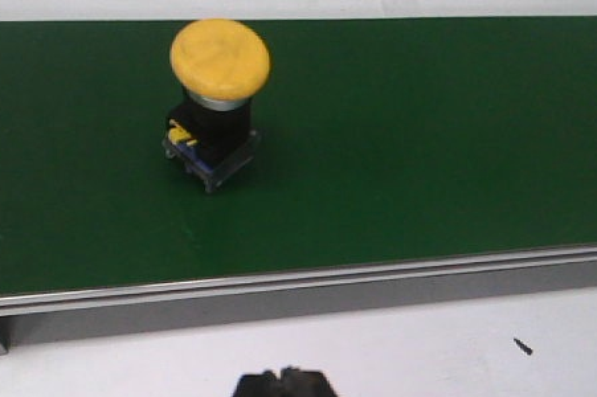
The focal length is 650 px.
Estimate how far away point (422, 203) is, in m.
0.32
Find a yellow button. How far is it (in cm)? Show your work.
Pixel: (219, 57)
Edges: (171, 59), (269, 59)
Size in pixels = 269 - 171 = 98 px
Physical size ≈ 3.7 cm
Depth = focal length × physical size / size in pixels = 650 × 3.7 / 98 = 24.5 cm
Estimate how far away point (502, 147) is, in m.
0.34
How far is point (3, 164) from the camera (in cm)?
29.7
